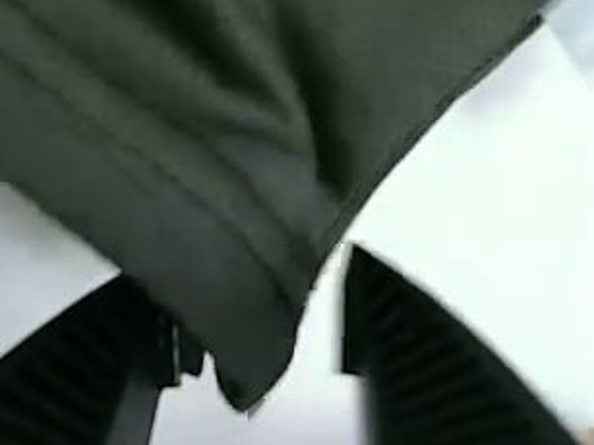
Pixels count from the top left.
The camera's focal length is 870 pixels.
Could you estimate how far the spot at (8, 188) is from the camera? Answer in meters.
0.147 m
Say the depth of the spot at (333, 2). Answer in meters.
0.129 m
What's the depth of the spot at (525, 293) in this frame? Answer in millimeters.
175 mm
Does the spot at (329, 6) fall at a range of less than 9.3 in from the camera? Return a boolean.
True
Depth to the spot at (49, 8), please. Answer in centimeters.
12.6 cm
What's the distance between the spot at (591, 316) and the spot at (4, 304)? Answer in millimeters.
114 mm
